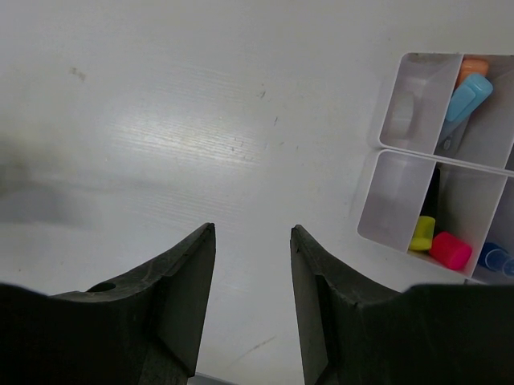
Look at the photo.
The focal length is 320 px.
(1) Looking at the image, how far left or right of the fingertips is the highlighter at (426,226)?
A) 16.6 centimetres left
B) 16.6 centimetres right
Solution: B
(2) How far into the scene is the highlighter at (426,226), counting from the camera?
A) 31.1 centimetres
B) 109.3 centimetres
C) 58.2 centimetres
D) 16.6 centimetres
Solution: A
